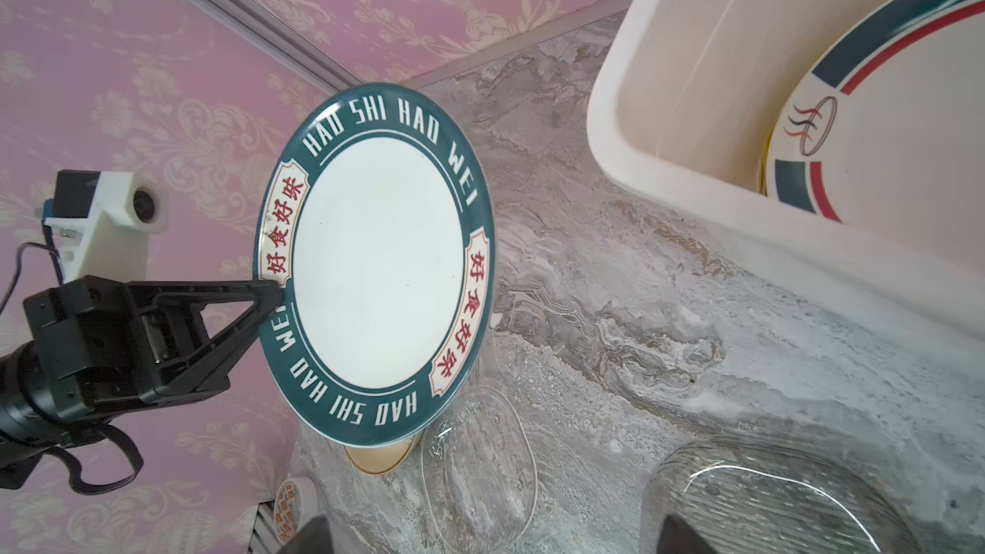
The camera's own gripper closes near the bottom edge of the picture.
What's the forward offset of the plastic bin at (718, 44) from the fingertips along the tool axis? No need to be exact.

18 cm

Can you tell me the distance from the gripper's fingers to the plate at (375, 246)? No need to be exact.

16 cm

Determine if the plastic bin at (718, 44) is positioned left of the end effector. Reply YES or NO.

NO

